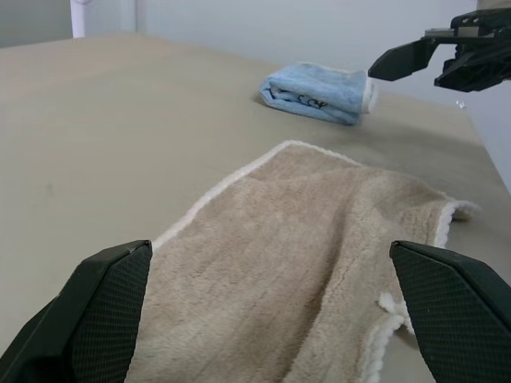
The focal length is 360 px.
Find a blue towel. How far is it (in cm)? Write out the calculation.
Pixel: (316, 91)
Opposite edges: (261, 84), (364, 99)
Span in the image = √((364 − 261)² + (99 − 84)²) = 104 px
Physical span ≈ 14.6 cm
Distance = focal length × physical span / span in the image = 360 × 14.6 / 104 = 50.5 cm
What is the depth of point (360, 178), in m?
0.316
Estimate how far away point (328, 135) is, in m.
0.463
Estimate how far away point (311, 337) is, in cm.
18.0
